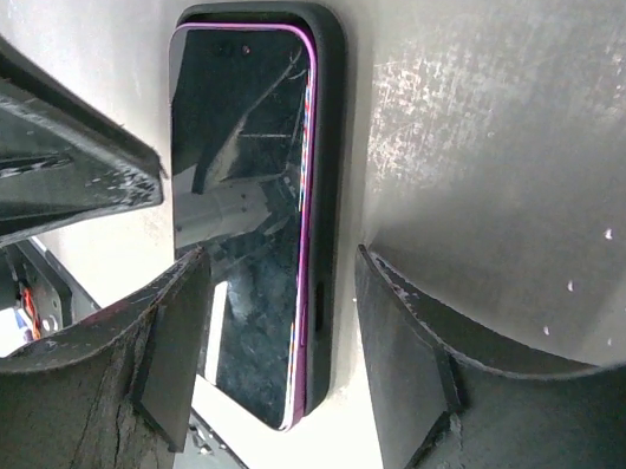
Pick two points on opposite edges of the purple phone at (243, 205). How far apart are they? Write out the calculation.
Actual size ≈ 14.4 cm
Endpoints: (243, 24), (243, 406)
Size in the image = 406 - 24 = 382 px
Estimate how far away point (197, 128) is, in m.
0.174
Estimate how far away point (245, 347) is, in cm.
17.8
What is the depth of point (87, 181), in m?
0.164
